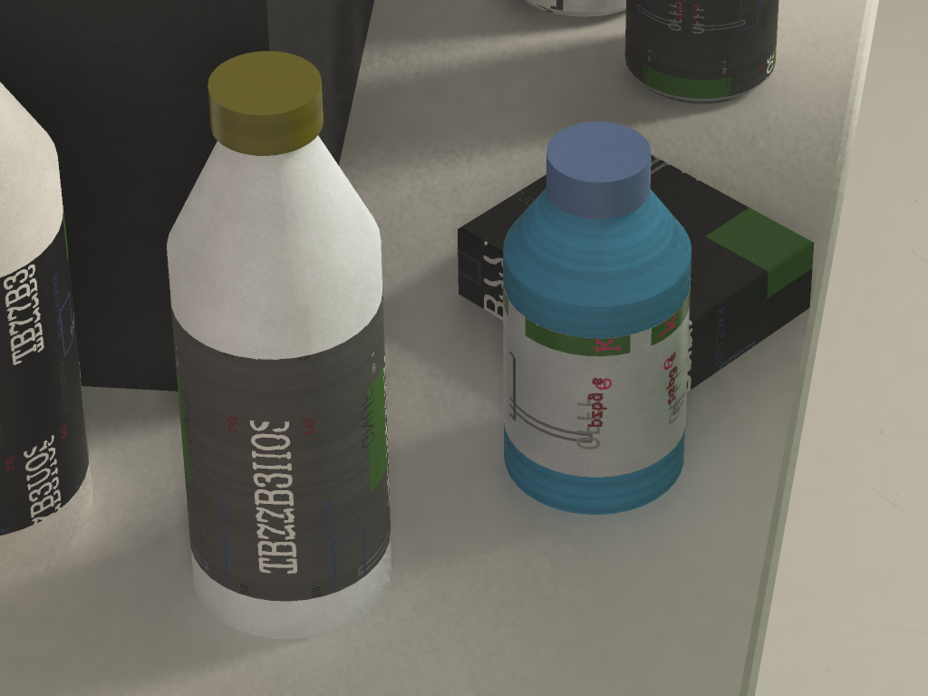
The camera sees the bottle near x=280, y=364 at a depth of 939mm.
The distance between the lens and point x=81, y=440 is 1028mm.
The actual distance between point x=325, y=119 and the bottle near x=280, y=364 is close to 220mm.
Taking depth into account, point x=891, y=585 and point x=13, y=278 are 1289mm apart.
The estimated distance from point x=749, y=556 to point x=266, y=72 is 220mm.
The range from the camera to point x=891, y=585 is 2182mm.
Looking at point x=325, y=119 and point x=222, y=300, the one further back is point x=325, y=119.
